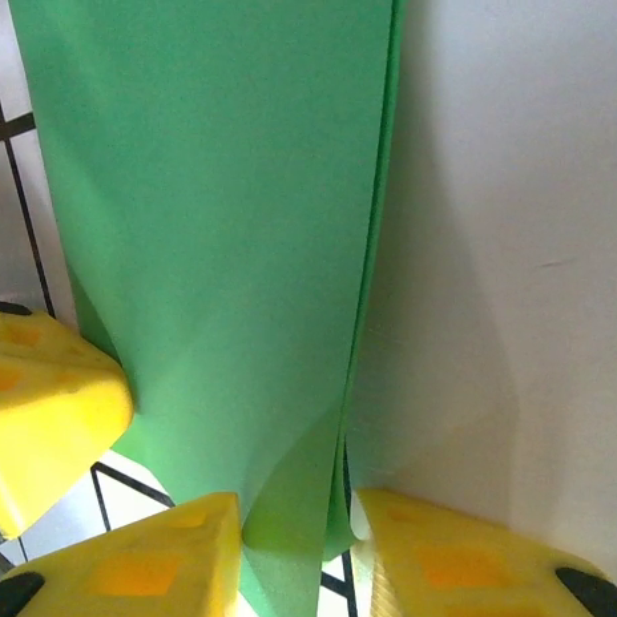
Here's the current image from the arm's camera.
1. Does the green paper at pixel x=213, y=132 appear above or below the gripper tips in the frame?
above
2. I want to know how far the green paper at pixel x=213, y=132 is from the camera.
8.8 cm
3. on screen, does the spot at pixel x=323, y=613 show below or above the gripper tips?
below
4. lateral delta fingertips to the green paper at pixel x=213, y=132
left: 1.4 cm
